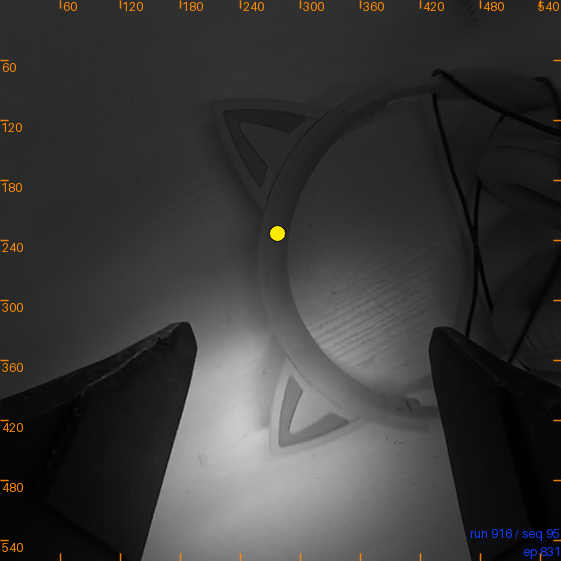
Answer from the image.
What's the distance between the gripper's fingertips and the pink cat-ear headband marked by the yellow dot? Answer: 9.2 cm.
